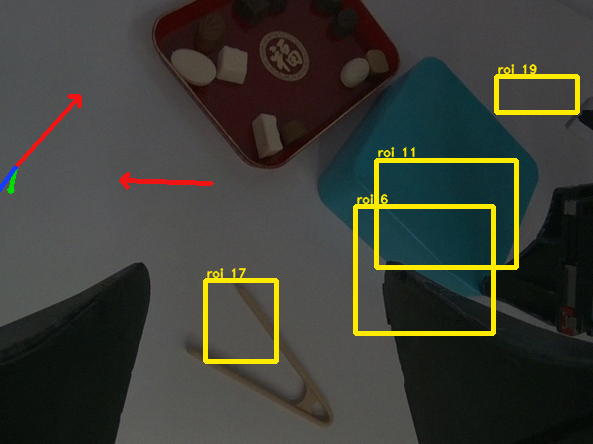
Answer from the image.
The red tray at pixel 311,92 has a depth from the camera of 41.2 cm.
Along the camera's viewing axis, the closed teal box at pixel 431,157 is 38.0 cm out.
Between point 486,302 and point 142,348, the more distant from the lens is point 486,302.
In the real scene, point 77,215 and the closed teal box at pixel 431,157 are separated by 31.0 cm, point to point.
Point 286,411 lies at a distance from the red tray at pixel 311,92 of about 30.4 cm.
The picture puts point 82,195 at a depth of 29.6 cm.
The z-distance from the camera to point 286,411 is 33.3 cm.
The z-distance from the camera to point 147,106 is 33.3 cm.
